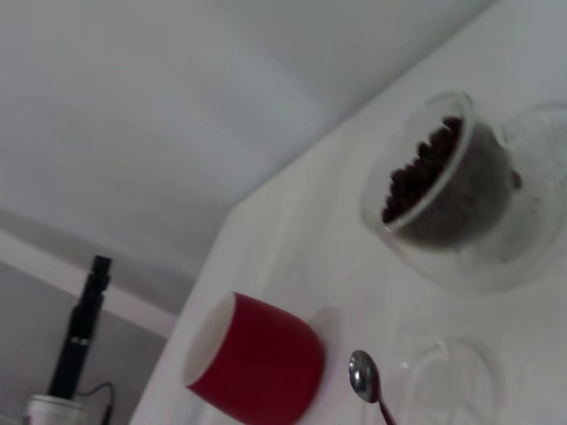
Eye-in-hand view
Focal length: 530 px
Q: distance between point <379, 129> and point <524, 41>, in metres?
0.184 m
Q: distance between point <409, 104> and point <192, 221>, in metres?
0.686 m
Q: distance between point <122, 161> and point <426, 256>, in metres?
0.762 m
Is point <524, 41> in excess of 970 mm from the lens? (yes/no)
no
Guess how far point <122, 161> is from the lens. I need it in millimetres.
1003 mm
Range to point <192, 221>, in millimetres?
1121 mm
